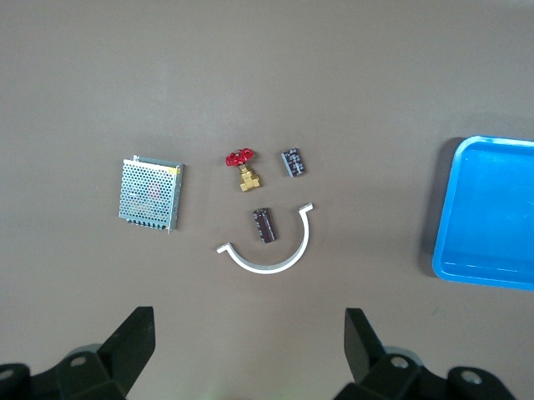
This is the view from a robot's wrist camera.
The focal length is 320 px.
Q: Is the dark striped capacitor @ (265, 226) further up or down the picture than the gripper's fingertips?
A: Up.
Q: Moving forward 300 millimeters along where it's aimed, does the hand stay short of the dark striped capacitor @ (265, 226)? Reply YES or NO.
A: YES.
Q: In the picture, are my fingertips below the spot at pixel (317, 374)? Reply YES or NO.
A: NO.
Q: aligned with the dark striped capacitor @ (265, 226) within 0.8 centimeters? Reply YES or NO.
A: NO.
